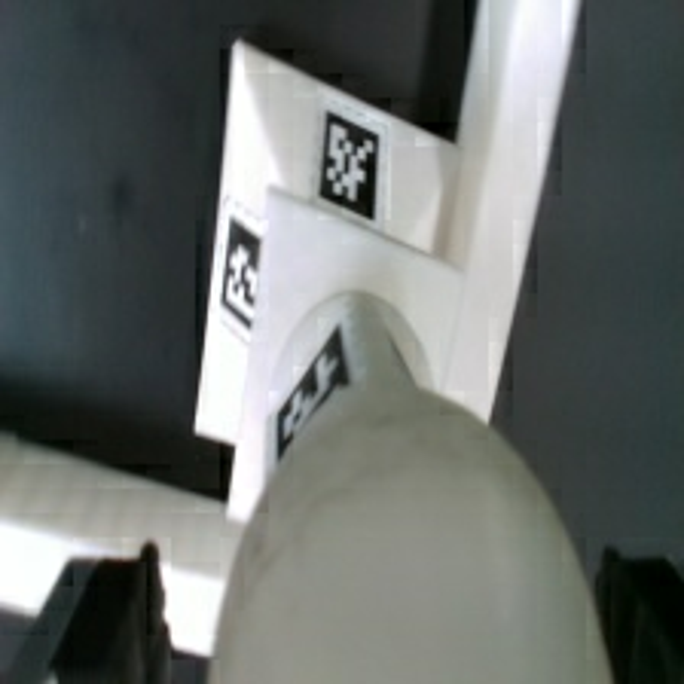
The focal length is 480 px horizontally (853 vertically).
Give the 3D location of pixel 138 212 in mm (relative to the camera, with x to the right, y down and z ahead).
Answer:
(-77, -26, 178)

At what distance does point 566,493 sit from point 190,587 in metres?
0.171

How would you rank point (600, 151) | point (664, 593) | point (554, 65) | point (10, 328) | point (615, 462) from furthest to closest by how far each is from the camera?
point (615, 462), point (600, 151), point (10, 328), point (554, 65), point (664, 593)

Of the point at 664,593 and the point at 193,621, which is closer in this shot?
the point at 664,593

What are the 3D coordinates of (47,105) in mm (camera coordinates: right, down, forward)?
(-104, -45, 167)

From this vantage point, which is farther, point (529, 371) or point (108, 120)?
point (529, 371)

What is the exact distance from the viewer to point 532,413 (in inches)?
8.67

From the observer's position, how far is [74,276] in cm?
17.9

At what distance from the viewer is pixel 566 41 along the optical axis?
15.8cm

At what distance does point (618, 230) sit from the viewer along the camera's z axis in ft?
0.686

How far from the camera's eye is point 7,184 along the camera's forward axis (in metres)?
0.170

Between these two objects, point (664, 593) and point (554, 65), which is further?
point (554, 65)

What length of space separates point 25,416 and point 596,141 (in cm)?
23.6

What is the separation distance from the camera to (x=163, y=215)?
0.180 meters

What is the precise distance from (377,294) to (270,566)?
7.4 cm

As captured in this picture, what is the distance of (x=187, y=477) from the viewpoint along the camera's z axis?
201mm

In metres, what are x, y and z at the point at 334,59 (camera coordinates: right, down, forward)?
(-0.005, -0.058, 0.178)

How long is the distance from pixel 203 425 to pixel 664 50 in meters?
0.204

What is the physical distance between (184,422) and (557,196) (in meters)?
0.162

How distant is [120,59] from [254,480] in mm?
99

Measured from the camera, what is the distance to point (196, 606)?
178 millimetres

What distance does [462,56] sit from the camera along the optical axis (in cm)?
18.5

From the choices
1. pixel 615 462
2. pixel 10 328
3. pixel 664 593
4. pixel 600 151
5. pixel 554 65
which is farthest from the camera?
pixel 615 462
